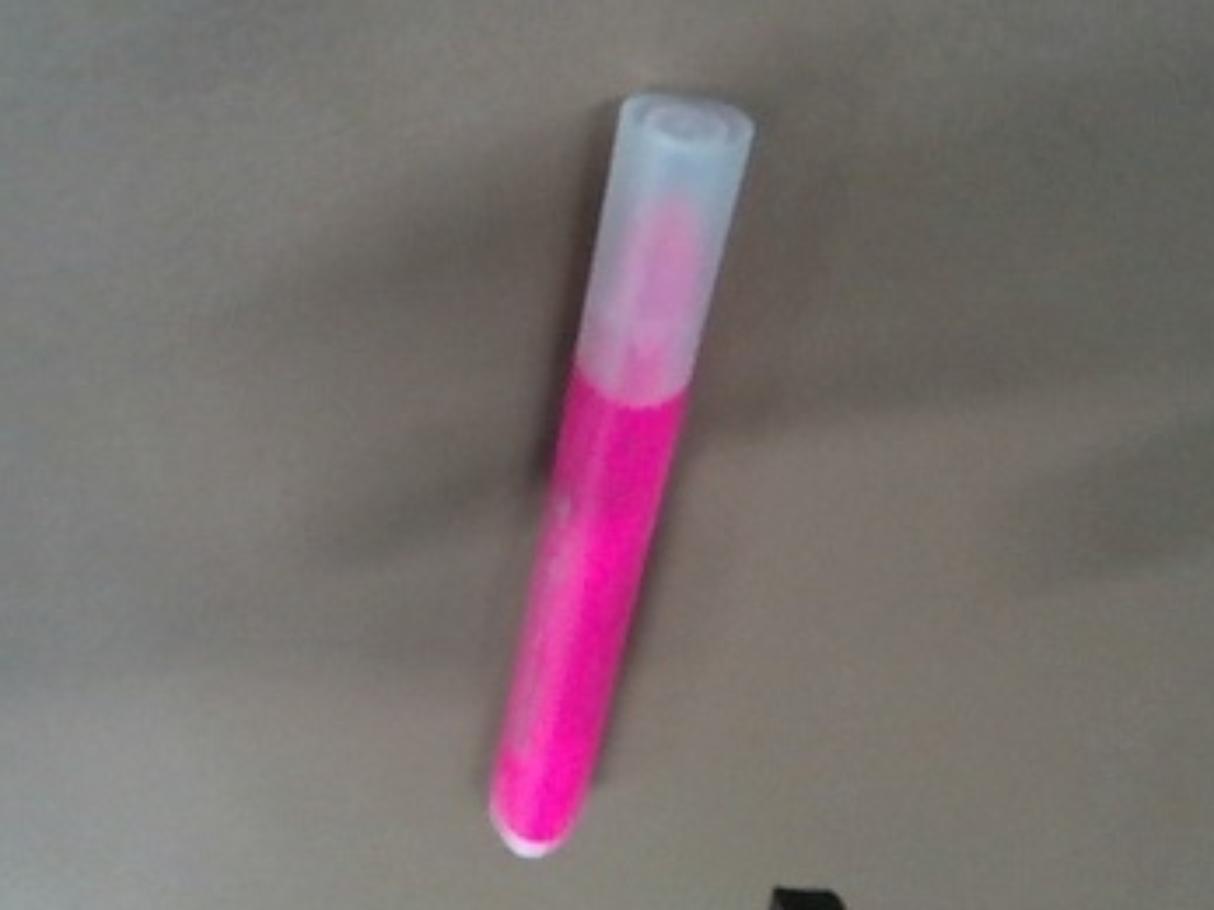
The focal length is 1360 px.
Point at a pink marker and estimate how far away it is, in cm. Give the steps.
Position in the image: (600, 523)
Endpoints: (554, 466), (667, 488)
Span in the image = sqrt((667 - 554)^2 + (488 - 466)^2) = 115 px
True span ≈ 1.6 cm
Depth = focal length * true span / span in the image = 1360 * 1.6 / 115 = 18.9 cm
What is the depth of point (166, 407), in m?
0.202
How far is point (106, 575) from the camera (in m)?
0.225
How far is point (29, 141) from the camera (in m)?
0.178
